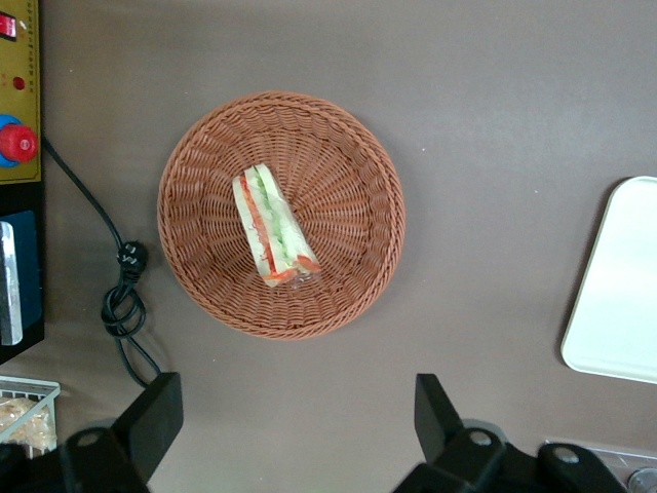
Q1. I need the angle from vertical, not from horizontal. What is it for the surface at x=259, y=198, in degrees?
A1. 48 degrees.

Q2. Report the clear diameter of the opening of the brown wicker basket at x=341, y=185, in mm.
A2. 275 mm.

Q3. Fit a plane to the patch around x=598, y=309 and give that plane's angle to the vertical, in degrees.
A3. 89 degrees.

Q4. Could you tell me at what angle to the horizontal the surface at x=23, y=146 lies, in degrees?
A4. 79 degrees.

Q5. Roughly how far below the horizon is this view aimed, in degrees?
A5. 77 degrees.

